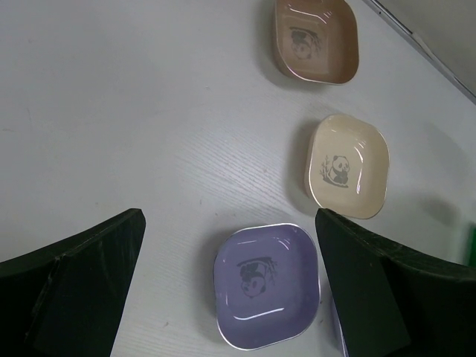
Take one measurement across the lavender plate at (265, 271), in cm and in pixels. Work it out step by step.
True size: about 13.8 cm
Edges: (214, 291), (318, 282)
Size in pixels = sqrt((318 - 214)^2 + (291 - 282)^2) = 104 px
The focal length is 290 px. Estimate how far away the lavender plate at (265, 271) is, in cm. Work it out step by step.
Distance from the camera = focal length * true size / size in pixels = 290 * 13.8 / 104 = 38.5 cm
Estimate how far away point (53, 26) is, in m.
0.31
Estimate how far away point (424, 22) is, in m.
0.52
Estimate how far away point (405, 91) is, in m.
0.52
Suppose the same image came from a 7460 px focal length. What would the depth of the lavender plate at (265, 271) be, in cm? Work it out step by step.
Distance from the camera = focal length * true size / size in pixels = 7460 * 13.8 / 104 = 989.9 cm
